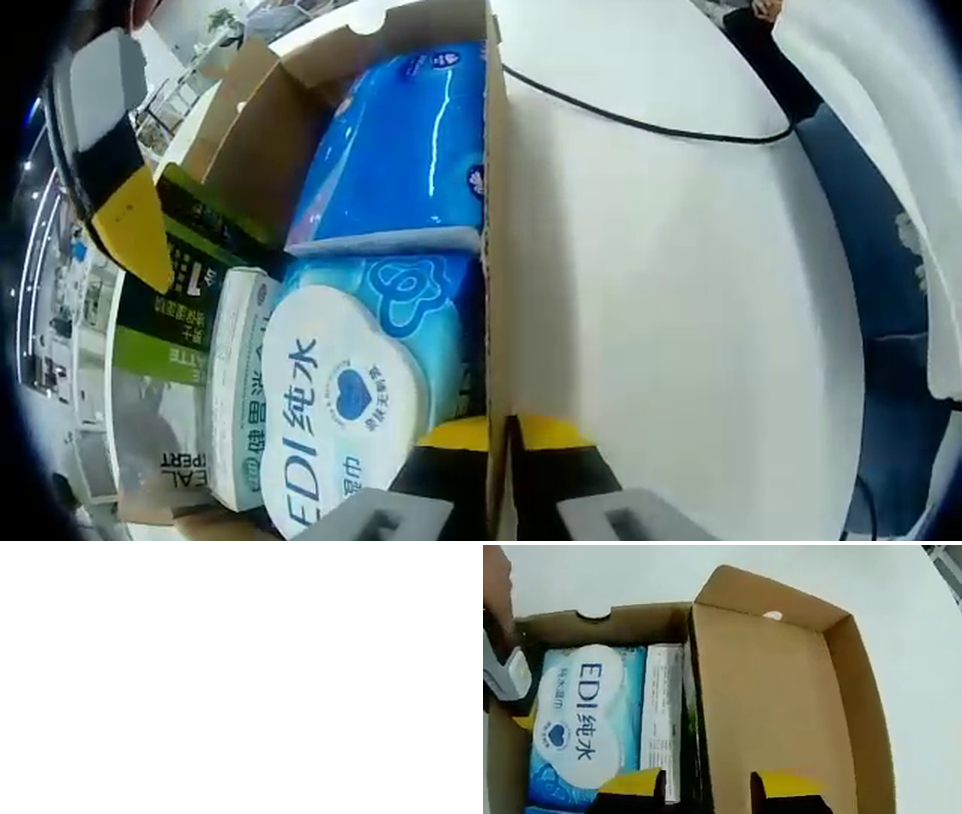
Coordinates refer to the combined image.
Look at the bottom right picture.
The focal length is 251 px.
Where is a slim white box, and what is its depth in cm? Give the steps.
Location: (662, 716)
Edges: (641, 722), (681, 723)
Size in the image = √((681 - 641)² + (723 - 722)²) = 40 px
Physical size ≈ 2.7 cm
Depth = focal length × physical size / size in the image = 251 × 2.7 / 40 = 16.9 cm
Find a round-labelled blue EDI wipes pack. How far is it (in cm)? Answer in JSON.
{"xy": [585, 722], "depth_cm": 16.3}
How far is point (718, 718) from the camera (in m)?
0.148
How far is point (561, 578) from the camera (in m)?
0.295
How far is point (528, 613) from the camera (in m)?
0.267
